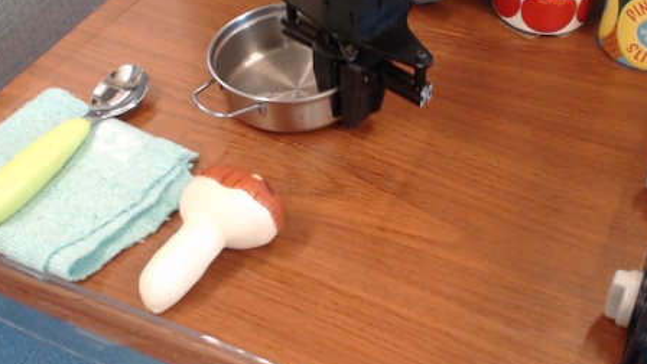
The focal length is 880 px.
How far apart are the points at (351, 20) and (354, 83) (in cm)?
3.8
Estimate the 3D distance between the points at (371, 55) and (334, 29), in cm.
2.4
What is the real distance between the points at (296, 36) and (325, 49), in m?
0.03
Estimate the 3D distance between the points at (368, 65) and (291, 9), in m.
0.06
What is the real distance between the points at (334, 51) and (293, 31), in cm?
3.5
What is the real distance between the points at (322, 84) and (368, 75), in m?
0.04
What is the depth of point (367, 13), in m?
0.45
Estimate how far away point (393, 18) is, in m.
0.48
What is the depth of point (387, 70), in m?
0.47
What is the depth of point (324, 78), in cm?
49.5
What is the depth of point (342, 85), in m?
0.51
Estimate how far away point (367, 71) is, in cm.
46.9
